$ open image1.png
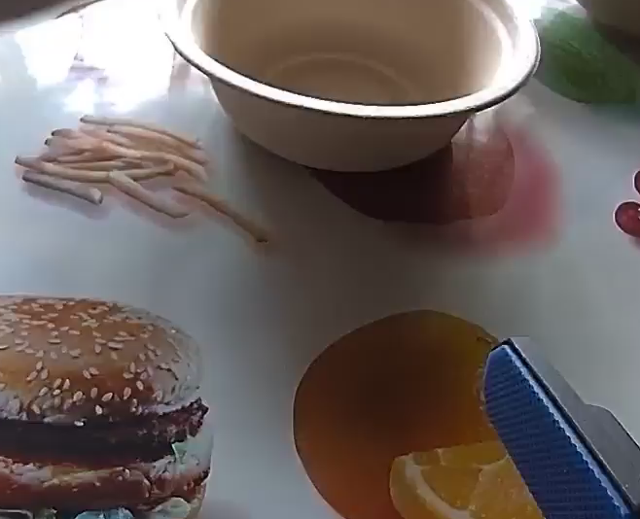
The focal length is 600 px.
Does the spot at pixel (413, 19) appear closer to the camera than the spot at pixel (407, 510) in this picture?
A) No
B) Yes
A

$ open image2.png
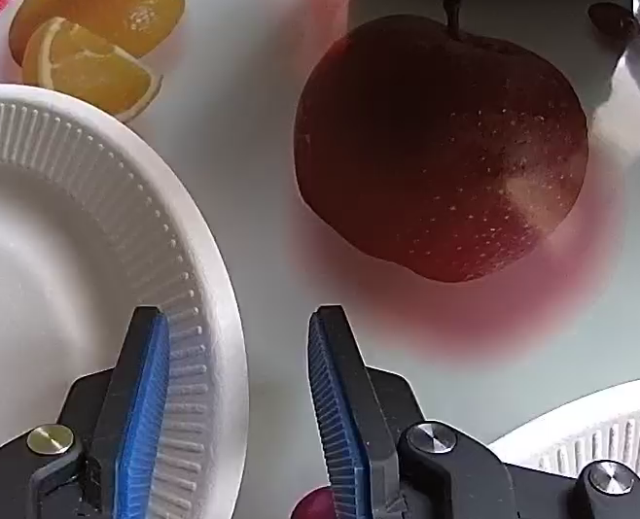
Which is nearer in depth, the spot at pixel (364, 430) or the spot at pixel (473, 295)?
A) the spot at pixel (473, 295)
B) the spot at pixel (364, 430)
B

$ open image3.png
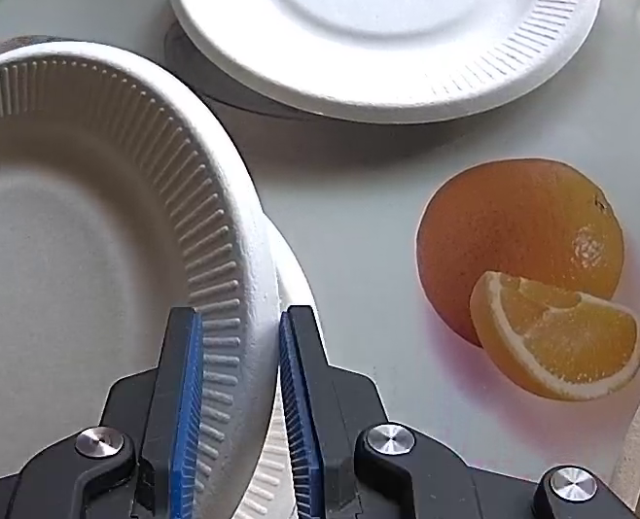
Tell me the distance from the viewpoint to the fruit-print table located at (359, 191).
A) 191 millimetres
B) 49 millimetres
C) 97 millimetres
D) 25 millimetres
A

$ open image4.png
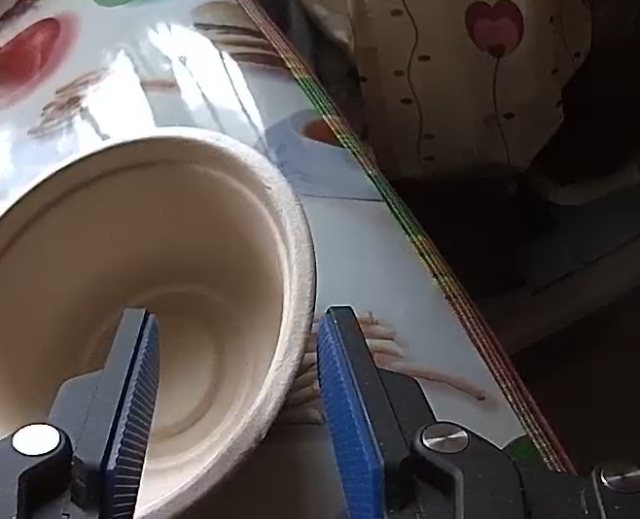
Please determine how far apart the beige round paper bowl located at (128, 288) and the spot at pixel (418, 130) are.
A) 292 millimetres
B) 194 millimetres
A

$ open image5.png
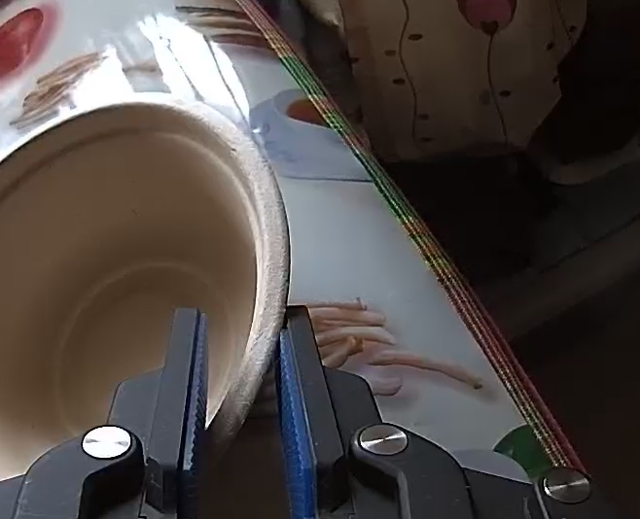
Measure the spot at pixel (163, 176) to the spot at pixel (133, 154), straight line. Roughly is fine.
12 millimetres.

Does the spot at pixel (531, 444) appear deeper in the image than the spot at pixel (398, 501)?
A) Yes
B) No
A

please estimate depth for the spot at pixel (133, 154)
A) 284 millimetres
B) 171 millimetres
B

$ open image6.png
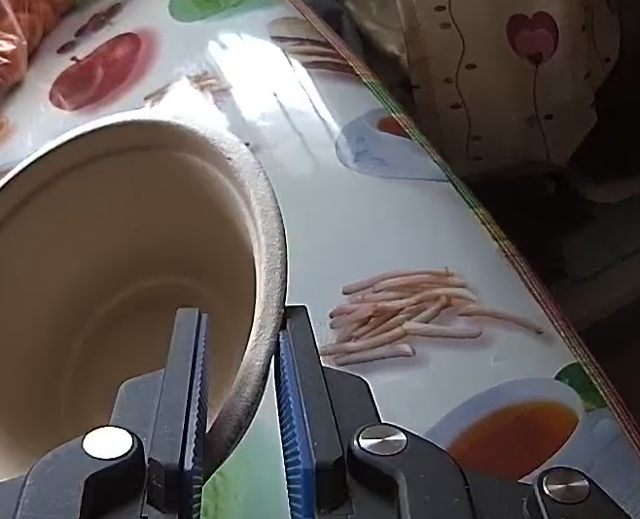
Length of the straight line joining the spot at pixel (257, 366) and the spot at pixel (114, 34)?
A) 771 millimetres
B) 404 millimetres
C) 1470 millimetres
B

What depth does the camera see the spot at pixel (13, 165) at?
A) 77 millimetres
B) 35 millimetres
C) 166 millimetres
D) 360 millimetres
D

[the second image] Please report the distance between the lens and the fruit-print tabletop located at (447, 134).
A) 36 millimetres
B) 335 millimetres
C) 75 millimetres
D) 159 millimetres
D

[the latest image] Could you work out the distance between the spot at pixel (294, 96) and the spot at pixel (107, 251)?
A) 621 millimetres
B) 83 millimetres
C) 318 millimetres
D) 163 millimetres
D

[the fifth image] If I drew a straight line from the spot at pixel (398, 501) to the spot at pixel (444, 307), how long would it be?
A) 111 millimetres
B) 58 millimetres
A

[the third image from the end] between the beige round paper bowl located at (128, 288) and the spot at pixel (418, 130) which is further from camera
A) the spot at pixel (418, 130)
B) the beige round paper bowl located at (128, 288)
A

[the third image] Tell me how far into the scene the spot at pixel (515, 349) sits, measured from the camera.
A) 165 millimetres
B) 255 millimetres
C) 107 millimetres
A

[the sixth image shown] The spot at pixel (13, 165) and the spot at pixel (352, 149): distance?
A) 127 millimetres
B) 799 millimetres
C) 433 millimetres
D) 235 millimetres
D

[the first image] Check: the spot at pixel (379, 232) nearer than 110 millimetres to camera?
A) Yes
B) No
B

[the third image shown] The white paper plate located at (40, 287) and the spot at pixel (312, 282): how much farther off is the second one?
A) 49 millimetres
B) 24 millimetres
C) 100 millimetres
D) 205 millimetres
B

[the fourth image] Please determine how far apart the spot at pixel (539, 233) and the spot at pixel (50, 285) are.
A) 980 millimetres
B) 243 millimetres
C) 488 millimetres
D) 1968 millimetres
C

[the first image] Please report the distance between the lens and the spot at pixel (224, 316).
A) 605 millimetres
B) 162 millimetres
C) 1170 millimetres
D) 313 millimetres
B

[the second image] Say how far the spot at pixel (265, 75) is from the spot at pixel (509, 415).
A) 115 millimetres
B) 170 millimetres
A

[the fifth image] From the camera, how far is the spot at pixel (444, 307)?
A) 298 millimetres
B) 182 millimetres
B

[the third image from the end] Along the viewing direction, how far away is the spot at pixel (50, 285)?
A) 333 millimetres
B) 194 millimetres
B

